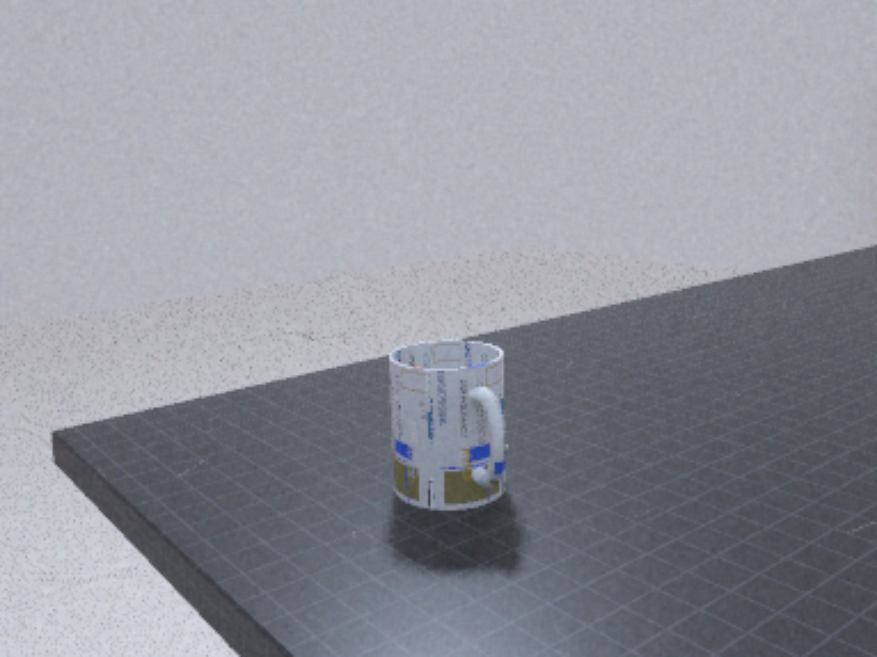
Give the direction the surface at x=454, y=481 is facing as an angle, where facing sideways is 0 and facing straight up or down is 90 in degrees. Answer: 0 deg
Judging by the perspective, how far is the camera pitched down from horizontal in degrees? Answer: 13 deg
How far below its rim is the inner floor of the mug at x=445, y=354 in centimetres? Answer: 8.9 centimeters
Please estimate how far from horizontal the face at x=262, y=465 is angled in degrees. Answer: 0 deg
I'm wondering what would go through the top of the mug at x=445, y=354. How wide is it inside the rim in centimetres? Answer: 7.0 centimeters
